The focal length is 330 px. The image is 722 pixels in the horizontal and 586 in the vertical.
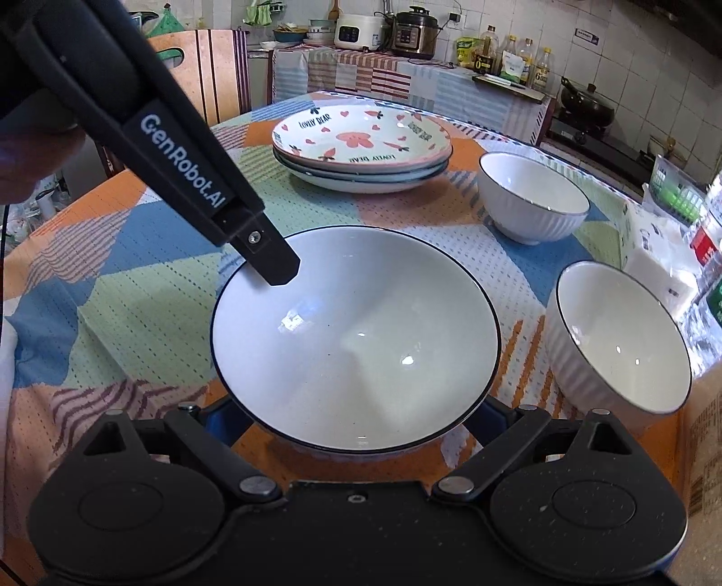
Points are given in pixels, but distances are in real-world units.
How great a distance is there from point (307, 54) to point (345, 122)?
131.7 cm

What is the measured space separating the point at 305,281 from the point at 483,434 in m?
0.10

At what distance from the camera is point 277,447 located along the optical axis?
0.16m

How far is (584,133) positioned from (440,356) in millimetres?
1360

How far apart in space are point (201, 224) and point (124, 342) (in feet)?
0.58

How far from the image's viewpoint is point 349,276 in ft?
0.54

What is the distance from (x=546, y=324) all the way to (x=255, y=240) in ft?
0.55

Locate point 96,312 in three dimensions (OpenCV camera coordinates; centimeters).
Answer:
(-20.4, 0.0, 20.8)

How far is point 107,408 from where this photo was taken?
158 millimetres

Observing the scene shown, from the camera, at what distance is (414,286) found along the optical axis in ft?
0.52

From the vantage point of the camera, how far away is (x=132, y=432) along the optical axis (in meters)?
0.07

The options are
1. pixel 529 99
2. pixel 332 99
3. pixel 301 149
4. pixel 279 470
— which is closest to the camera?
pixel 279 470

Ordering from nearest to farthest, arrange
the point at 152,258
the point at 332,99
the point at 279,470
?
the point at 279,470 → the point at 152,258 → the point at 332,99

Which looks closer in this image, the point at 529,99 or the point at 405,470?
the point at 405,470

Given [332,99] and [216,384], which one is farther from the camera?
[332,99]

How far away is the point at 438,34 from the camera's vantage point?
121.8 centimetres

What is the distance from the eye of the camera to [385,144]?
36.1 centimetres

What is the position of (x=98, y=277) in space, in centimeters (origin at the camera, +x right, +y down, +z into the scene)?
(-22.9, -3.1, 23.4)

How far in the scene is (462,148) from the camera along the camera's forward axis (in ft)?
1.48

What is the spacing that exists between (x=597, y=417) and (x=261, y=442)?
0.15 metres

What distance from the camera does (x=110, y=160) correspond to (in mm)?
473

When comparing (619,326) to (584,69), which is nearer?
(619,326)

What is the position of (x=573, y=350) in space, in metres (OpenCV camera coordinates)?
(0.111, 0.019, 0.144)
